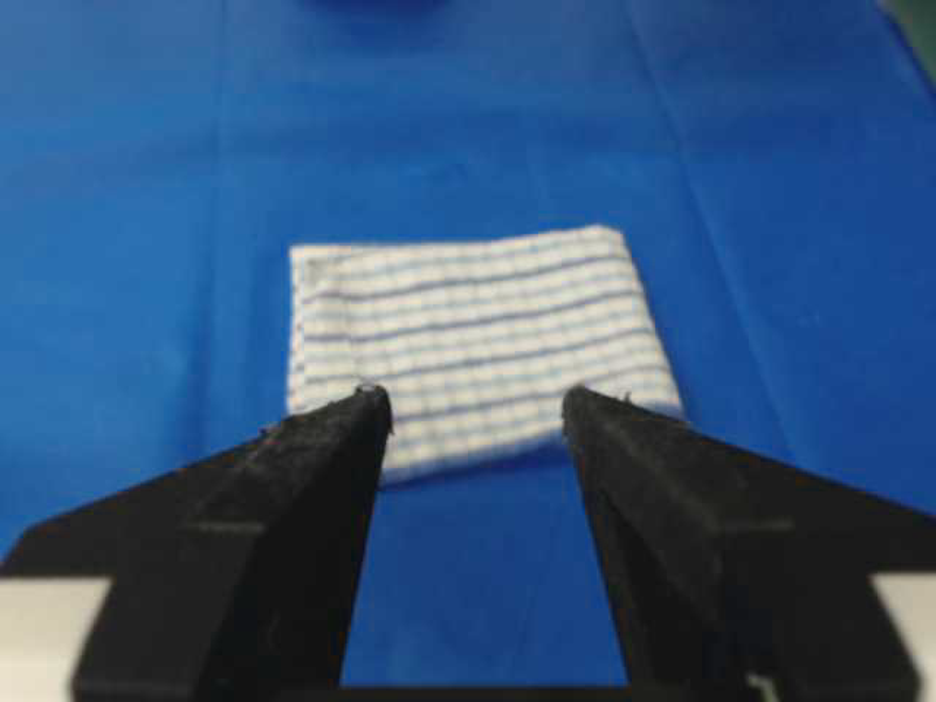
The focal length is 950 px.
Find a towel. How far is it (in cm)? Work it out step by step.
Location: (476, 332)
Opposite edges: (289, 368), (659, 342)
Span in pixels = sqrt((659 - 289)^2 + (368 - 342)^2) = 371 px
Physical span ≈ 18.3 cm
Distance = focal length * physical span / span in pixels = 950 * 18.3 / 371 = 46.9 cm
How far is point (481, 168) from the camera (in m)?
0.566
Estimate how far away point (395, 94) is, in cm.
61.1
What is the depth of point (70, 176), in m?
0.556
